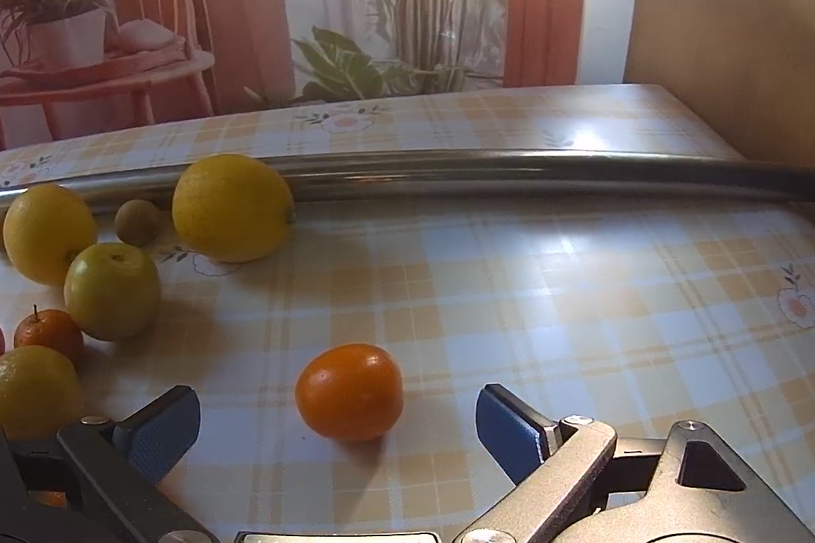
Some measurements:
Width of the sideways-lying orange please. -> 3.9 centimetres.
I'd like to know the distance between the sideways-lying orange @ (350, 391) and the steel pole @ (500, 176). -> 16.8 centimetres.
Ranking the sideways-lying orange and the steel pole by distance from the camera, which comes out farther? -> The steel pole.
